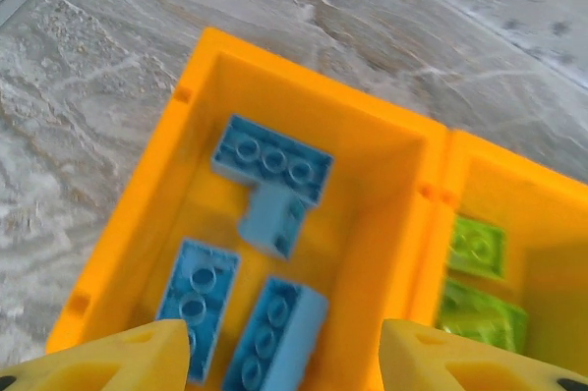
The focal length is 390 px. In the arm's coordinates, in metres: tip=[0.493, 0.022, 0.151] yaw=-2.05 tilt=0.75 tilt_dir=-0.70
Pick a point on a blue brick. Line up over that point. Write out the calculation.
Blue brick: at (276, 345)
Spot straight below the gripper: (240, 323)
Gap right in the picture ≈ 0.016 m
Gap up in the picture ≈ -0.010 m
Picture right, in the arm's axes = (cos(yaw), sin(yaw)) = (cos(-2.05), sin(-2.05)) = (-0.461, -0.887)
Picture up, in the arm's axes = (-sin(yaw), cos(yaw)) = (0.887, -0.461)
Move = gap right × picture right + gap up × picture up = 0.016 × (-0.461, -0.887) + (-0.010) × (0.887, -0.461) = (-0.016, -0.010) m
New position = tip + move = (0.493, 0.022) + (-0.016, -0.010) = (0.477, 0.012) m
Distance to move = √((-0.016)² + (-0.010)²) = 0.019 m
Already lined up (within 0.02 m)? 0.019 < 0.02, so yes
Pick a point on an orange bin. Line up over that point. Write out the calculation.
Orange bin: at (362, 242)
Spot straight below the gripper: (240, 323)
Gap right in the picture ≈ 0.062 m
Gap up in the picture ≈ 0.041 m
Picture right, in the arm's axes = (cos(yaw), sin(yaw)) = (cos(-2.05), sin(-2.05)) = (-0.461, -0.887)
Picture up, in the arm's axes = (-sin(yaw), cos(yaw)) = (0.887, -0.461)
Move = gap right × picture right + gap up × picture up = 0.062 × (-0.461, -0.887) + 0.041 × (0.887, -0.461) = (0.008, -0.074) m
New position = tip + move = (0.493, 0.022) + (0.008, -0.074) = (0.501, -0.052) m
Distance to move = √(0.008² + (-0.074)²) = 0.074 m
Already lined up (within 0.02 m)? 0.074 ≥ 0.02, so no
